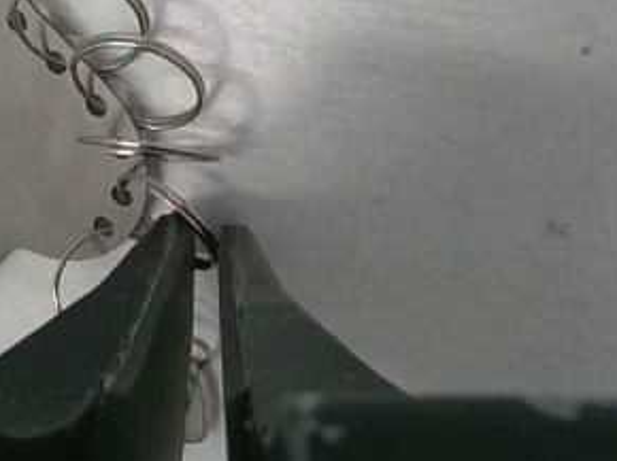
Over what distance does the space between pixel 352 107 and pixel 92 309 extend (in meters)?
0.058

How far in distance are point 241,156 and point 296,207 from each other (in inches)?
0.52

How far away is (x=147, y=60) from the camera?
14.3cm

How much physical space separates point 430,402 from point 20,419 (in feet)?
0.136

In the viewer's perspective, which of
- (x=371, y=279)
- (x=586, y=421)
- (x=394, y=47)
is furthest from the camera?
(x=371, y=279)

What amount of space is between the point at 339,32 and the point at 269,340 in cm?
5.9

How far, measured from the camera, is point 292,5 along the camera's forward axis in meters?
0.132

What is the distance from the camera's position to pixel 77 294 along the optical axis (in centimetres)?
17.1

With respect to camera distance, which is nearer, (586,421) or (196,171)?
(586,421)

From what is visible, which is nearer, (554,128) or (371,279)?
(554,128)

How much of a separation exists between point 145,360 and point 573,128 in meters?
0.075

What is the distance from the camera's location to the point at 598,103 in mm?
126

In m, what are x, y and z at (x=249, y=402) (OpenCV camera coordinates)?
(-0.005, 0.015, 0.074)

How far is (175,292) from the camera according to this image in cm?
12.5

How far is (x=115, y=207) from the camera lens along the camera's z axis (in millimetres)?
157

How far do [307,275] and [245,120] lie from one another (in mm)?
31

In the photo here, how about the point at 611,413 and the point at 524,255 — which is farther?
the point at 524,255

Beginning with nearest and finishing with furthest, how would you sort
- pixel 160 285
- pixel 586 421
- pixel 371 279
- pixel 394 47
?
pixel 586 421
pixel 160 285
pixel 394 47
pixel 371 279

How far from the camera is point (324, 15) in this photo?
5.15 inches

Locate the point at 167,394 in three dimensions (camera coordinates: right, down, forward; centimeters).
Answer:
(-2.0, 2.2, 11.7)

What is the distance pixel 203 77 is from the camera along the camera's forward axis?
0.465 feet

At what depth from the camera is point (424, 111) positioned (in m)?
0.134

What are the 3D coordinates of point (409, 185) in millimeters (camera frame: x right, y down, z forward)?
(16, -8, 141)
